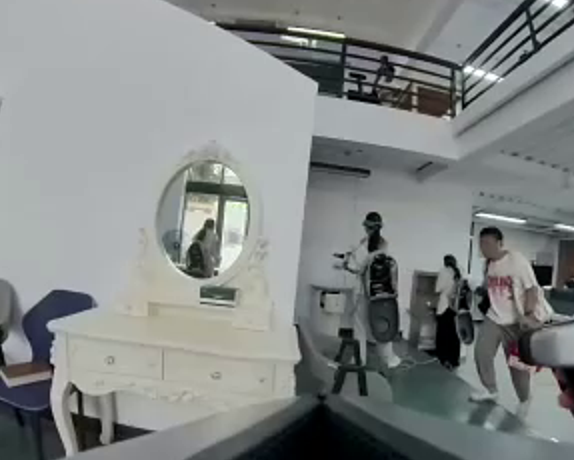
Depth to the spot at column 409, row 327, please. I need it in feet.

13.3 feet

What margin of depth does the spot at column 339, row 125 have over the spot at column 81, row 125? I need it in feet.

4.8 feet

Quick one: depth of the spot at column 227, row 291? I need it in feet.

4.2 feet

